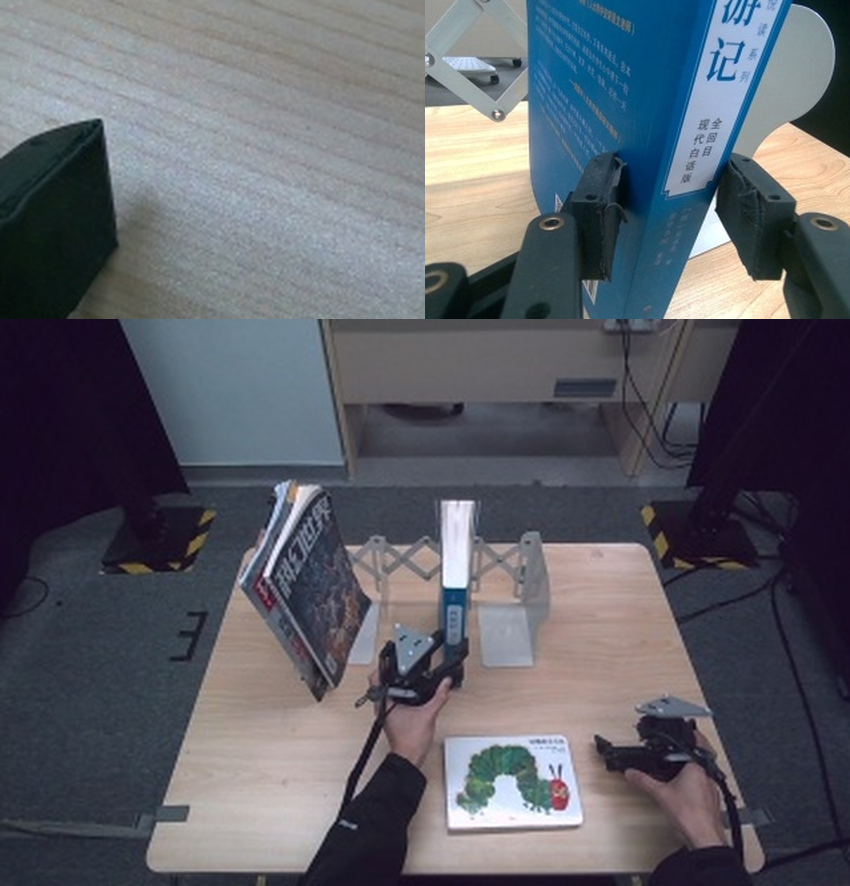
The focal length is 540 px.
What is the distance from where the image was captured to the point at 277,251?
0.097m

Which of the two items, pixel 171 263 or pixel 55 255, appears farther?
pixel 171 263

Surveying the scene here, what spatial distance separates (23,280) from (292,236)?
45mm

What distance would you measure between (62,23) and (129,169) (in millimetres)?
40

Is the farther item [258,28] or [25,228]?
[258,28]

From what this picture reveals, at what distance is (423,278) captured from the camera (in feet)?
0.295

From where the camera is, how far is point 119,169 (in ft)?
0.357

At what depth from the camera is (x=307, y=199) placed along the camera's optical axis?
9.9cm

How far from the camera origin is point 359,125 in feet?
0.336

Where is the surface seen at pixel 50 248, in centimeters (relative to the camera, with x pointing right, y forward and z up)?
(-2.0, 7.4, -1.1)

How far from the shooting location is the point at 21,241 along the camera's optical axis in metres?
0.069

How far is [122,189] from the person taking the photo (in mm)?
107

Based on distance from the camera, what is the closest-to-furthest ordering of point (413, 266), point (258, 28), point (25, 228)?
1. point (25, 228)
2. point (413, 266)
3. point (258, 28)

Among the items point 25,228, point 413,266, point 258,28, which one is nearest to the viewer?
point 25,228

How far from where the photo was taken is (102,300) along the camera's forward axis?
0.328 feet

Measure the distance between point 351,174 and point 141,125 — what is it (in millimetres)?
43

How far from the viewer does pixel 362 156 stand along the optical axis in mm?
100

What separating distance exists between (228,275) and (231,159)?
0.85 inches

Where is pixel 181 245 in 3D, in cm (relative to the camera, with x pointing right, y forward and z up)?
(-0.5, 10.1, -1.5)

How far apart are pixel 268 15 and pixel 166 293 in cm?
6.0

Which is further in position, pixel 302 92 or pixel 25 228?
pixel 302 92

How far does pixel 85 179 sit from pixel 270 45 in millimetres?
51

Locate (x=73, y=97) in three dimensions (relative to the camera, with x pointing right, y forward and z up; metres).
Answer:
(-0.028, 0.117, 0.013)
